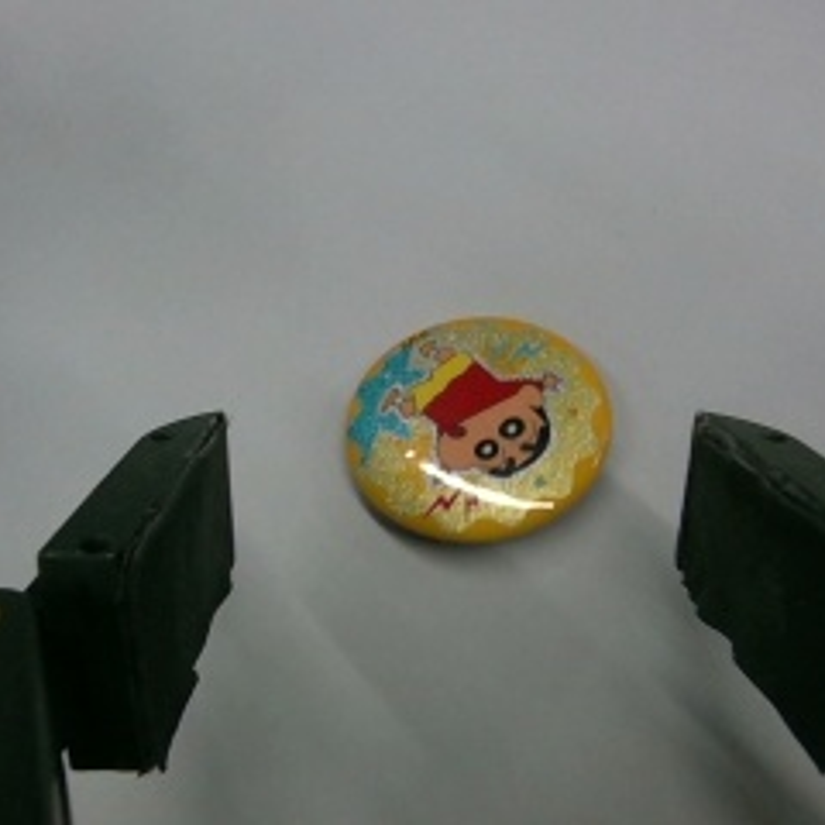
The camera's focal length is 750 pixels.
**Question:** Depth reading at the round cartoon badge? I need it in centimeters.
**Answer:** 12.2 cm

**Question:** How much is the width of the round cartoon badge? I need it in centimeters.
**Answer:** 4.3 cm

